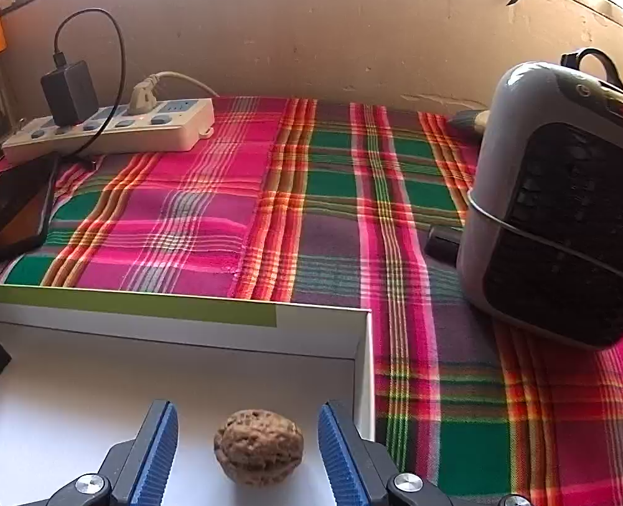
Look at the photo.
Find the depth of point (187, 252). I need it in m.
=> 0.223 m
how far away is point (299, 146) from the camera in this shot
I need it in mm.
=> 330 mm
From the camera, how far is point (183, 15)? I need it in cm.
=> 39.0 cm
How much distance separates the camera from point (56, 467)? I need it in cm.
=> 11.8 cm
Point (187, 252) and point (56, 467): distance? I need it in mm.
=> 143 mm
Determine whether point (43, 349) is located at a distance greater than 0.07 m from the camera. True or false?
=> true
